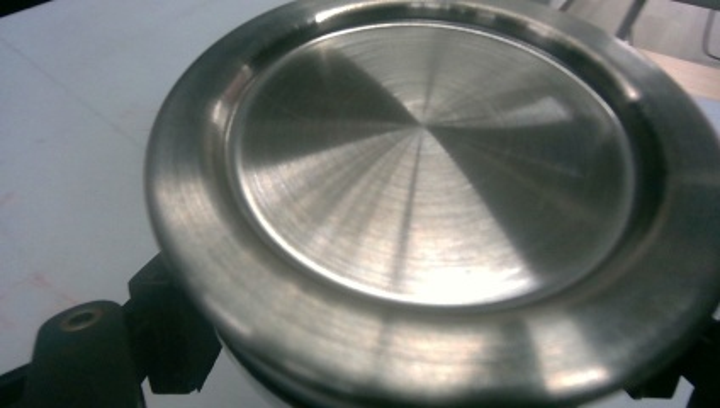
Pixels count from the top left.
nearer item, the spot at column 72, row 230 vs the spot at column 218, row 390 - the spot at column 218, row 390
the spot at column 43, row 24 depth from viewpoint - 38.4 centimeters
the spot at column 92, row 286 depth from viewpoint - 19.7 centimeters
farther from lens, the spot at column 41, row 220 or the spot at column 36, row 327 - the spot at column 41, row 220
